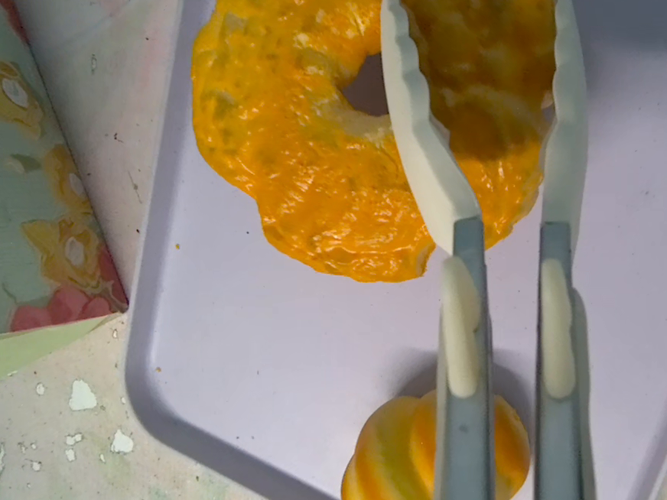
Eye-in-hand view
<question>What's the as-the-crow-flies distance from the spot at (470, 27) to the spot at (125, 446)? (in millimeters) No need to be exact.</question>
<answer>About 301 millimetres.</answer>
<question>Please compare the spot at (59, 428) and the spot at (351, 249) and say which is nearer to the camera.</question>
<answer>The spot at (351, 249).</answer>
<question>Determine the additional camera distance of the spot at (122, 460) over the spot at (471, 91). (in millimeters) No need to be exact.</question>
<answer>About 200 millimetres.</answer>
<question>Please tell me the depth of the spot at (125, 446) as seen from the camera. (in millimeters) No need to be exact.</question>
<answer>About 348 millimetres.</answer>
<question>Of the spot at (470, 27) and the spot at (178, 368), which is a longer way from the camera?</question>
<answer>The spot at (178, 368).</answer>
